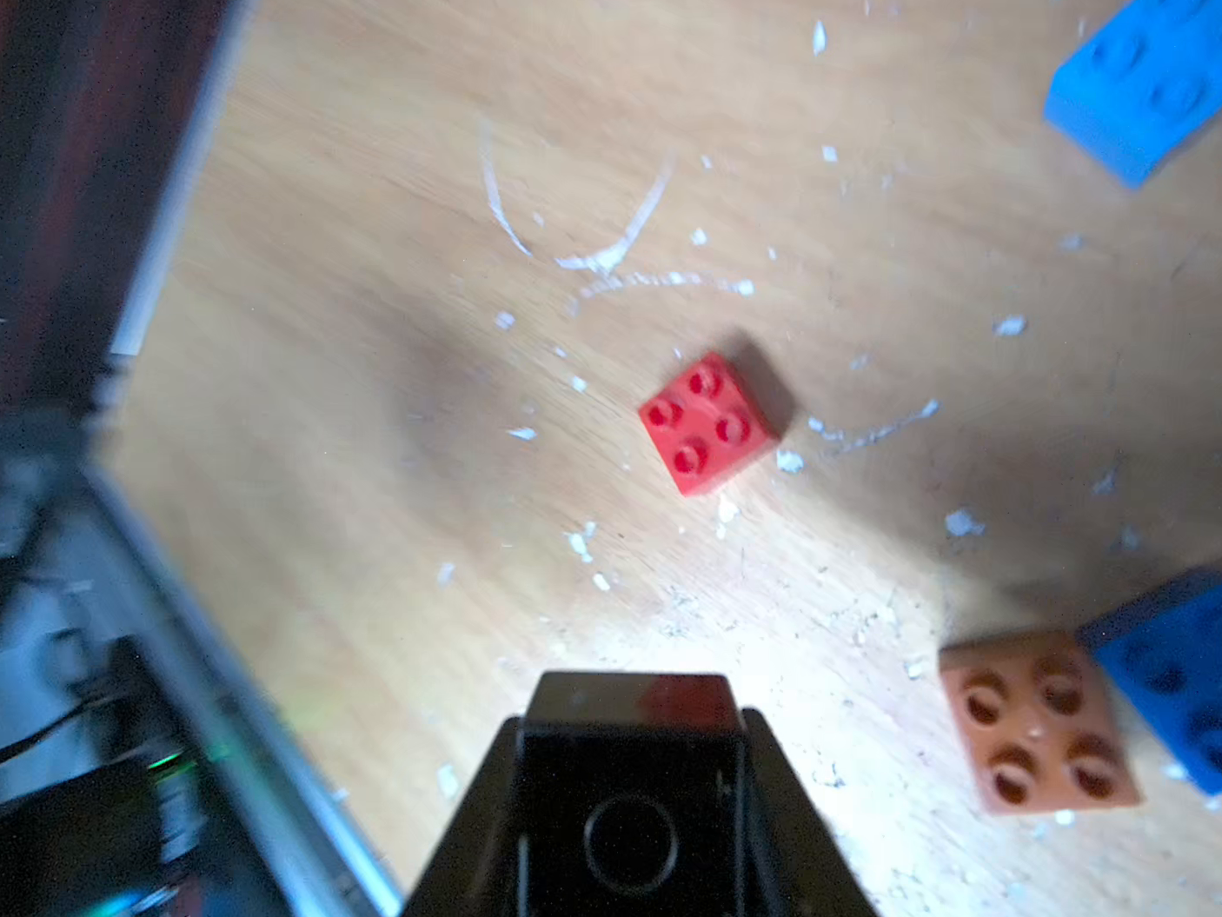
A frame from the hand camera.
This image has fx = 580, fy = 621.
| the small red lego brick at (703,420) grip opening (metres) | 0.032 |
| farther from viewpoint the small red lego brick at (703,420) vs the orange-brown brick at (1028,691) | small red lego brick |
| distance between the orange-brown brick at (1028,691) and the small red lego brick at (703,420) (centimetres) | 10.1 |
